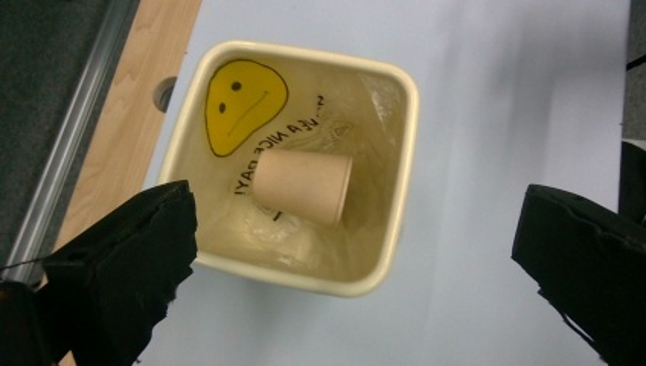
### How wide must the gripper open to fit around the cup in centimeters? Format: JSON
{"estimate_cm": 5.5}

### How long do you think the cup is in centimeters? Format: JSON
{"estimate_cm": 8.4}

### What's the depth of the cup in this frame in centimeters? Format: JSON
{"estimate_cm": 28.5}

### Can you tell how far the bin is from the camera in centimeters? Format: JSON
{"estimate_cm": 21.2}

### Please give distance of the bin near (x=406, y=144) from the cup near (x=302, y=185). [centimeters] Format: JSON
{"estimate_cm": 10.6}

